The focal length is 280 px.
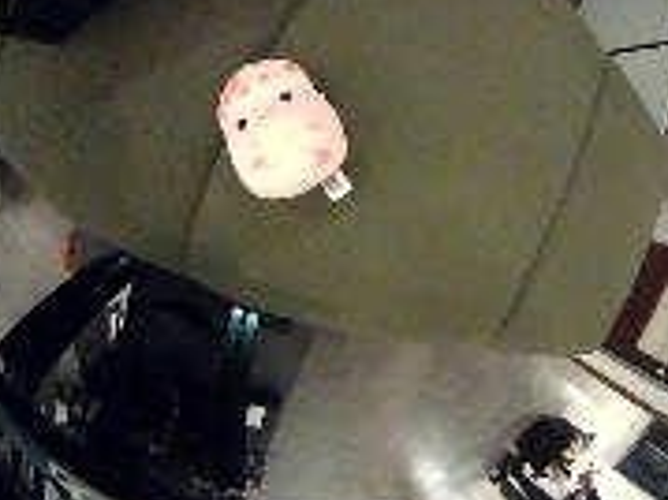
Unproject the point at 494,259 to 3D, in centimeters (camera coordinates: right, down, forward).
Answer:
(27.1, 2.5, 43.2)

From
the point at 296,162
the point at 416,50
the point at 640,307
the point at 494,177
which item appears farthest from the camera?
the point at 640,307

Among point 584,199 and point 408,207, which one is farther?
point 584,199

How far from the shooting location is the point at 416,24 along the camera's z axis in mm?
286

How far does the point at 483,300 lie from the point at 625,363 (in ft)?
4.822

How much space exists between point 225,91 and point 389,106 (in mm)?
200

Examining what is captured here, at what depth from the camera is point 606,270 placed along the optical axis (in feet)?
1.660

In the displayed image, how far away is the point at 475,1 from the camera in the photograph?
0.272 metres

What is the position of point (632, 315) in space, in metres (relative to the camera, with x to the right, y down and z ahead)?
(1.699, 0.525, 1.056)

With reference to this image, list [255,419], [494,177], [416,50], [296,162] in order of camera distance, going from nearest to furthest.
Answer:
[296,162] → [416,50] → [494,177] → [255,419]

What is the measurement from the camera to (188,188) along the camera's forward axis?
343 millimetres

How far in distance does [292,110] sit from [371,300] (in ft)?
0.954

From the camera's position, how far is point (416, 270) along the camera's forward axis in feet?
1.370

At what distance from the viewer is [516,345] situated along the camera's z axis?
52.4 centimetres

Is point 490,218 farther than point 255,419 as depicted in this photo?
No

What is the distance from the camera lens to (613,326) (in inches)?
45.51

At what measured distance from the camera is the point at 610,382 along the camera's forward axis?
0.983 m

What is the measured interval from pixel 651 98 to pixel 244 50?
2619 millimetres

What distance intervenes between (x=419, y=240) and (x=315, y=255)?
0.151 m

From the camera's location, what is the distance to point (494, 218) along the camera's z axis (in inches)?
15.88

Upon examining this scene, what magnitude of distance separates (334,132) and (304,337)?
42.3 cm

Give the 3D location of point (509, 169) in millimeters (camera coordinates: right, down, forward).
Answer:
(278, -123, 375)
